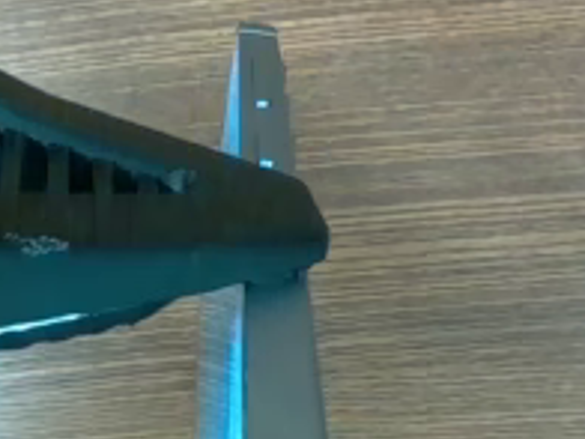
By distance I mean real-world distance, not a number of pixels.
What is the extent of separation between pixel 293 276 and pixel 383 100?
0.22m

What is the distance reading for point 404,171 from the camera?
31.4 cm

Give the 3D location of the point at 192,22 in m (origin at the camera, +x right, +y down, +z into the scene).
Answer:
(-0.034, -0.066, 0.329)

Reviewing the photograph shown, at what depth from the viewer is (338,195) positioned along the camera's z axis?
12.33 inches

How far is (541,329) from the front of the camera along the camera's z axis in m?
0.30

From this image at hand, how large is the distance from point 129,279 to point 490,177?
0.24 meters

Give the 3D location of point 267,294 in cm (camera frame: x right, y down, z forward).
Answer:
(-0.3, 0.8, 10.1)

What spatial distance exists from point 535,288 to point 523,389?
0.03 m

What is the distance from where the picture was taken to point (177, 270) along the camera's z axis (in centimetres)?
9.4

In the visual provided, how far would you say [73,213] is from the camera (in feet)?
0.29

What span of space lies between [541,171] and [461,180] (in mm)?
25

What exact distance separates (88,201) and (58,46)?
0.827 feet

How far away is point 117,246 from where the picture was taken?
0.09 metres

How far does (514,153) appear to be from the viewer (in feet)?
1.03

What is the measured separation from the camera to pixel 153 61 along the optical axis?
32.6cm

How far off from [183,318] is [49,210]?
0.22 meters

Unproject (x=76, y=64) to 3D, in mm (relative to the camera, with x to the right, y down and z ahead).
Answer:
(-74, -52, 327)

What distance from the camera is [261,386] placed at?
88 millimetres
